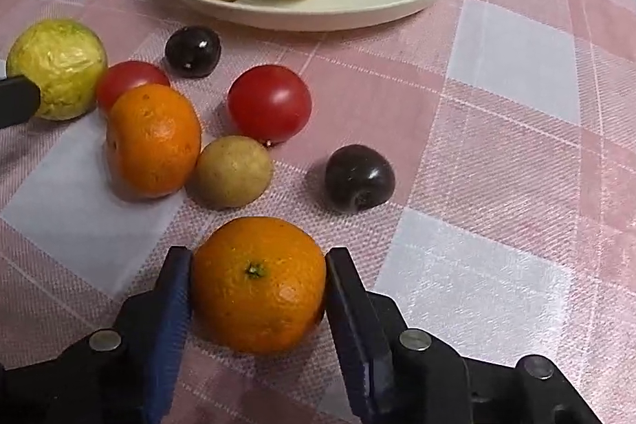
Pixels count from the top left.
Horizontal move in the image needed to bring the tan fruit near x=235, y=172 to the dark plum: right.
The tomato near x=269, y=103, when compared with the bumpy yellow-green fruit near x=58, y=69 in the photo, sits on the right.
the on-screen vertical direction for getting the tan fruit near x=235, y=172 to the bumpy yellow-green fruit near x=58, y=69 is up
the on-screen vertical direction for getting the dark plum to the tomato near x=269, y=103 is up
